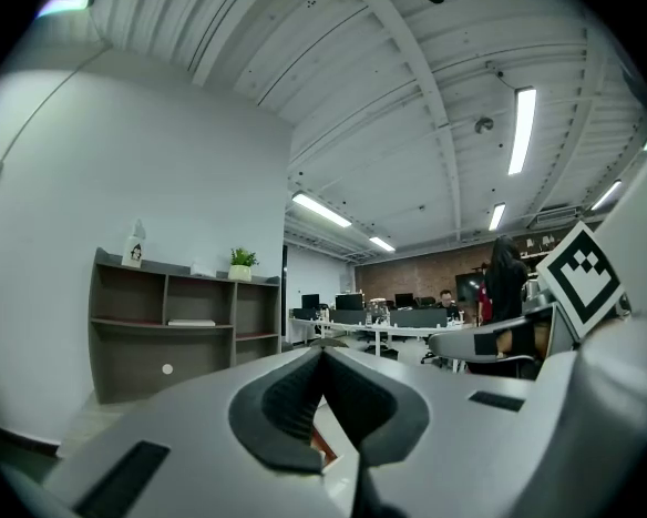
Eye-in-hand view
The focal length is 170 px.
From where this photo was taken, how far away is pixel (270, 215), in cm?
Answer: That's 108.8 cm.
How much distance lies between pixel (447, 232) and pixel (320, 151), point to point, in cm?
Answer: Roughly 384.1 cm in a straight line.
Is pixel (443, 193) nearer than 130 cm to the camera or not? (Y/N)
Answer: N
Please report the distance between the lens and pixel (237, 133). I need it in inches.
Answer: That's 38.1 in.
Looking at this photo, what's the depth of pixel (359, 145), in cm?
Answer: Roughly 174.9 cm.
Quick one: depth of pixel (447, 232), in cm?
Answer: 377.0 cm.
